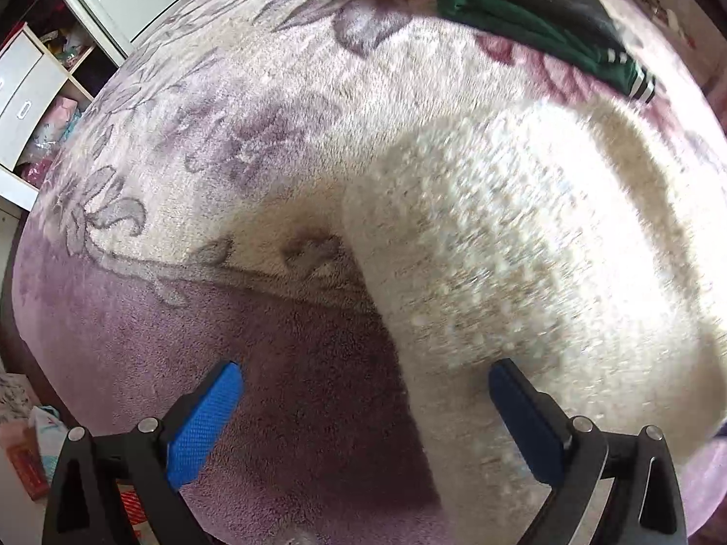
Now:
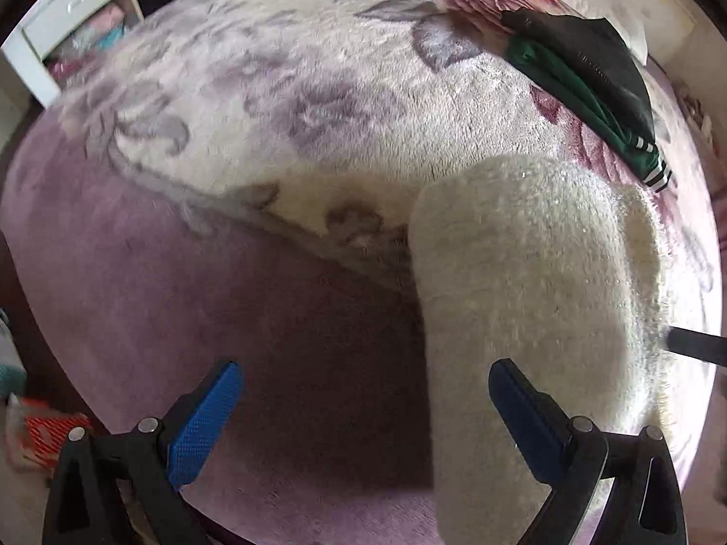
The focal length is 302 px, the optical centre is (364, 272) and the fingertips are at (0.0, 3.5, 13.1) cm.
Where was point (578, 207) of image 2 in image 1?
[532, 149]
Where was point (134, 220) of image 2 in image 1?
[120, 307]
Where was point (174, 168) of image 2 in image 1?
[140, 246]
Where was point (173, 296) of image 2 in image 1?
[168, 369]
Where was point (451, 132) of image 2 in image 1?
[396, 114]
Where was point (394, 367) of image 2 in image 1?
[386, 392]
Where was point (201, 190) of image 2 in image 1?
[166, 261]
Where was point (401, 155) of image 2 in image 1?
[345, 160]
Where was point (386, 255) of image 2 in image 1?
[352, 277]
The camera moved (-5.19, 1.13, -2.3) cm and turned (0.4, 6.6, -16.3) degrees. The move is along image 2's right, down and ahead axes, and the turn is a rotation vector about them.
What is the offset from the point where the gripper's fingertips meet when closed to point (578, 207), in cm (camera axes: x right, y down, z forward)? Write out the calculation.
In image 1: (532, 149)
Lens distortion: too large to triangulate
Depth ≈ 16.7 cm
Right of the camera ≈ 14.8 cm
Down from the camera ≈ -4.5 cm
From the fingertips = (right, down, depth) - fingertips = (14.8, -4.5, 16.7) - (0.0, 3.5, 13.1) = (14.8, -8.0, 3.6) cm
Would the fingertips close on that exact spot? no
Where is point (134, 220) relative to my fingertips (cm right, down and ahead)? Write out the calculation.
In image 1: (120, 307)
Lens distortion: too large to triangulate
Depth ≈ 22.3 cm
Right of the camera ≈ -22.0 cm
Down from the camera ≈ -5.0 cm
From the fingertips = (right, down, depth) - fingertips = (-22.0, -5.0, 22.3) - (0.0, 3.5, 13.1) = (-22.0, -8.5, 9.2) cm
Would the fingertips close on that exact spot? no
